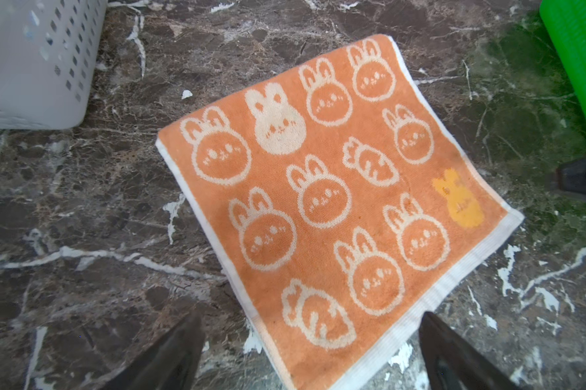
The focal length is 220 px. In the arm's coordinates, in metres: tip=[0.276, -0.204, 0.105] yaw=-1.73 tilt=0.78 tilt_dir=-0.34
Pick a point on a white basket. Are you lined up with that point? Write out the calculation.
White basket: at (49, 30)
Where the gripper would land if lowered straight down: (287, 300)
Offset right in the picture ≈ -0.162 m
Offset up in the picture ≈ 0.162 m
Picture right, in the arm's axes = (cos(yaw), sin(yaw)) = (cos(-1.73), sin(-1.73)) = (-0.159, -0.987)
Picture up, in the arm's axes = (-sin(yaw), cos(yaw)) = (0.987, -0.159)
Move = offset right × picture right + offset up × picture up = -0.162 × (-0.159, -0.987) + 0.162 × (0.987, -0.159) = (0.186, 0.134) m
New position = tip + move = (0.276, -0.204) + (0.186, 0.134) = (0.462, -0.070) m
Length of the move = √(0.186² + 0.134²) = 0.229 m
Lined up (within 0.02 m)? 0.229 ≥ 0.02, so no
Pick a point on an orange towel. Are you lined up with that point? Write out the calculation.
Orange towel: at (349, 212)
Where the gripper would land if lowered straight down: (287, 300)
Offset right in the picture ≈ 0.055 m
Offset up in the picture ≈ 0.070 m
Picture right, in the arm's axes = (cos(yaw), sin(yaw)) = (cos(-1.73), sin(-1.73)) = (-0.159, -0.987)
Picture up, in the arm's axes = (-sin(yaw), cos(yaw)) = (0.987, -0.159)
Move = offset right × picture right + offset up × picture up = 0.055 × (-0.159, -0.987) + 0.070 × (0.987, -0.159) = (0.060, -0.065) m
New position = tip + move = (0.276, -0.204) + (0.060, -0.065) = (0.336, -0.269) m
Length of the move = √(0.060² + (-0.065)²) = 0.088 m
Lined up (within 0.02 m)? 0.088 ≥ 0.02, so no
